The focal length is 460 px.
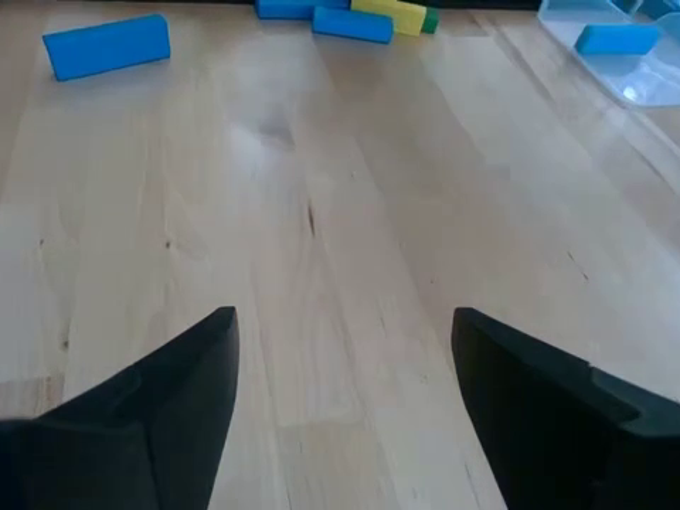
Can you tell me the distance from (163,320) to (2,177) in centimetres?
14.9

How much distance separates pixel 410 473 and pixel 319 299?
97mm

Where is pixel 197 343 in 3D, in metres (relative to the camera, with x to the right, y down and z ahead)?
(-0.025, 0.016, 0.080)

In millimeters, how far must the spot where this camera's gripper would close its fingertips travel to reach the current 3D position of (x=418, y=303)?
163

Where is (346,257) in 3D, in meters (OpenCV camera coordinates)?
(0.003, 0.001, 0.277)

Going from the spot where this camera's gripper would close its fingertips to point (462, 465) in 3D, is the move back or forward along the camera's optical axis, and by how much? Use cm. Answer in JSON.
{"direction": "forward", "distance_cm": 10.7}

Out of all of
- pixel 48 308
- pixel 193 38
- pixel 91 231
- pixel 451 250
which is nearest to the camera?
pixel 48 308

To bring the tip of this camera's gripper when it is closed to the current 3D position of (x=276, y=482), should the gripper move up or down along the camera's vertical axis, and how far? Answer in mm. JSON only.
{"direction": "down", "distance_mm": 81}

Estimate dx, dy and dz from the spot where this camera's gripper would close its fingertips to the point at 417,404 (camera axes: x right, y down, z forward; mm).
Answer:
(36, 56, 121)

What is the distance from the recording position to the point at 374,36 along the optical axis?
437 mm

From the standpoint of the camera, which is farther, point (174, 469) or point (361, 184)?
point (361, 184)

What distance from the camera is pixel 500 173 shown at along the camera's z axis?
35.1 centimetres

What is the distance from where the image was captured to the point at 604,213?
0.343m

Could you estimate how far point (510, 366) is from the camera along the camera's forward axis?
0.084m

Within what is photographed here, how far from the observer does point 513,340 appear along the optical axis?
0.291ft

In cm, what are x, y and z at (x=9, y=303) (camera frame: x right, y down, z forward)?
(-16.9, 2.5, 22.1)

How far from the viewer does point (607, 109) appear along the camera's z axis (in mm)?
432

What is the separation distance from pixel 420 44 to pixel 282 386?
36.8cm

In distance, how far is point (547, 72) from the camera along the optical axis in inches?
17.99

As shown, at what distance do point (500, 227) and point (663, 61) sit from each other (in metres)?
0.292

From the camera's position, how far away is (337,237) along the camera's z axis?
28.6 centimetres

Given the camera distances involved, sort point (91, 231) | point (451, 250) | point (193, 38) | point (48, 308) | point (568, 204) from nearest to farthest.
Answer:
point (48, 308)
point (91, 231)
point (451, 250)
point (568, 204)
point (193, 38)

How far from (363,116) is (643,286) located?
0.739 feet

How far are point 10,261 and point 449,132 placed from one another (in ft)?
1.035

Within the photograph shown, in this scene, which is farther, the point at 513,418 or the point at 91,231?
the point at 91,231

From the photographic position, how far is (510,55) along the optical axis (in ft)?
1.528

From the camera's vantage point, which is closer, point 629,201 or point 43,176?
point 43,176
